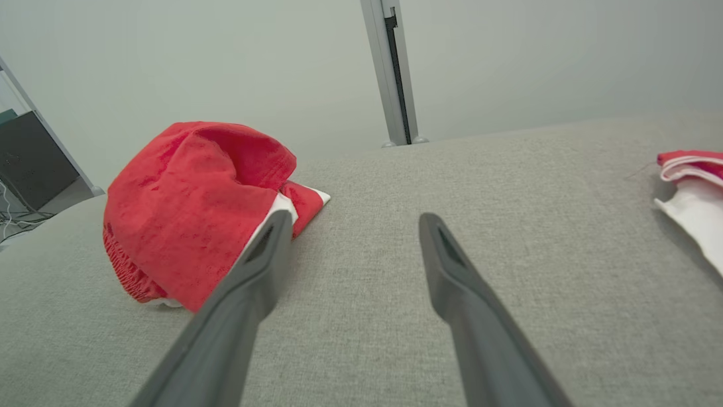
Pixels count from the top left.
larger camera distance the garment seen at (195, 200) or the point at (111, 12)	The point at (111, 12).
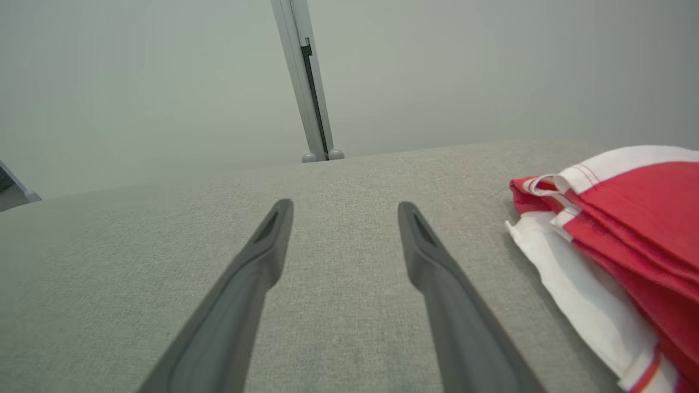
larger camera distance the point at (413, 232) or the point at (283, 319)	The point at (283, 319).
